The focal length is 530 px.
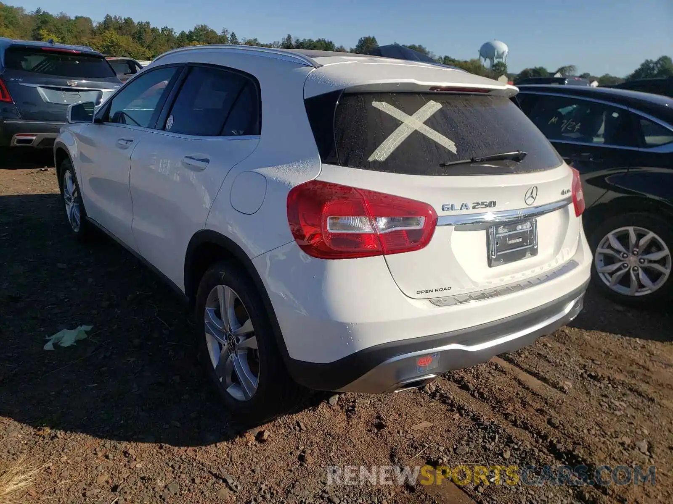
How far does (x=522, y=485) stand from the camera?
95.6 inches

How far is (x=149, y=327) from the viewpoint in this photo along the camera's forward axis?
12.1 feet

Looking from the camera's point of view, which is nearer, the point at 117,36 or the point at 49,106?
the point at 49,106

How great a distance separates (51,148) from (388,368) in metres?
9.04

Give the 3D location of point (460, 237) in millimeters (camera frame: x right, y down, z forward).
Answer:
(526, -63, 2260)

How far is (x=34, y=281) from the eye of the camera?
431 centimetres

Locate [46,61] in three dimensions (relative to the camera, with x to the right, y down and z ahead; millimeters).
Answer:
(-4405, -2893, 8102)

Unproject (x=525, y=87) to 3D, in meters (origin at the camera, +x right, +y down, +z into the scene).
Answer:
(1.96, -1.70, 5.53)

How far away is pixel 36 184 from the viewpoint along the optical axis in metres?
7.48

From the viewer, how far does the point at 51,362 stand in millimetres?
3244

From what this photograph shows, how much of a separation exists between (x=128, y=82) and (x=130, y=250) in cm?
133

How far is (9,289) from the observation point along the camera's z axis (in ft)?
13.6

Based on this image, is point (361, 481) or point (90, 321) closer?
point (361, 481)

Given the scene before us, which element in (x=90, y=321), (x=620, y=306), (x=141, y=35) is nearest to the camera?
(x=90, y=321)

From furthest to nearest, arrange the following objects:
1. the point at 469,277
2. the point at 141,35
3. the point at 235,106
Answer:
the point at 141,35 → the point at 235,106 → the point at 469,277

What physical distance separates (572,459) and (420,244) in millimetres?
1390

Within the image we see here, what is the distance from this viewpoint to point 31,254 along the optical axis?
4855 millimetres

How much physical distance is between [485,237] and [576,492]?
1.22 m

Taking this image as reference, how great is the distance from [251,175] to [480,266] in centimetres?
111

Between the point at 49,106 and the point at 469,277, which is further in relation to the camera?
the point at 49,106

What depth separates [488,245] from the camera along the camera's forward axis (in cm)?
235

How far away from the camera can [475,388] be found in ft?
10.4

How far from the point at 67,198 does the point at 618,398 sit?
501cm
